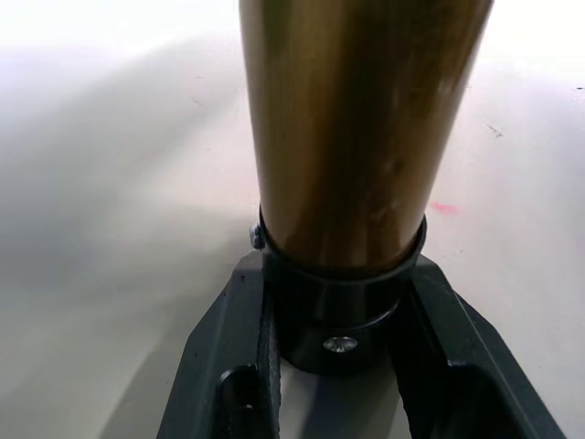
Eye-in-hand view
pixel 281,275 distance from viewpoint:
2.6 inches.
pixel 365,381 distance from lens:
3.3 inches.
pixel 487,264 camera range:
4.3 inches.
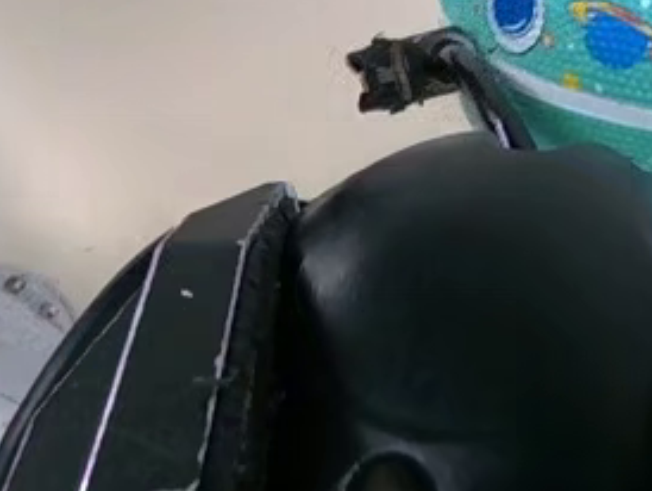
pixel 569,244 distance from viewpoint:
2.9 inches.
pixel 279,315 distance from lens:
3.1 inches.
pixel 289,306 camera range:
3.1 inches.
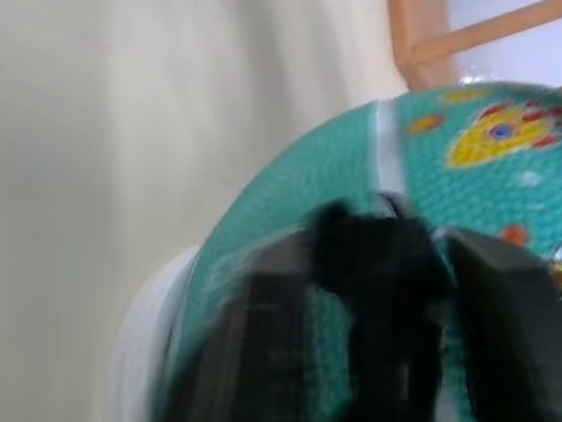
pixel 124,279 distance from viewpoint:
7.3 inches.
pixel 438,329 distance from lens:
3.6 inches.
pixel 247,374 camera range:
2.6 inches.
